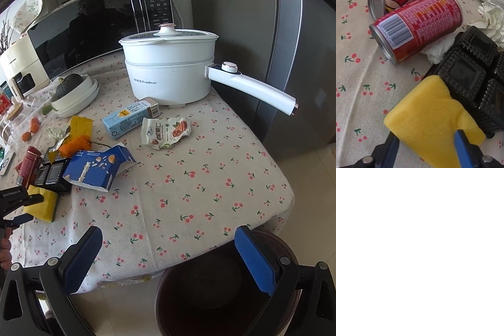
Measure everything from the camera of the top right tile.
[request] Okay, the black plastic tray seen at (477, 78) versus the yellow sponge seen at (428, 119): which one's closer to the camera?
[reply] The yellow sponge.
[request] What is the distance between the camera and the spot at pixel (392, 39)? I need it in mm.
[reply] 107mm.
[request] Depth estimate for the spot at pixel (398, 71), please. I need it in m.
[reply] 0.150m.
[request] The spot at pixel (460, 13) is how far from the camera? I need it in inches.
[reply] 5.0in.
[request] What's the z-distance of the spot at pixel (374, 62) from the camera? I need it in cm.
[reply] 14.4cm.
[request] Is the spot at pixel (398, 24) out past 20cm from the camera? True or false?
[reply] False.
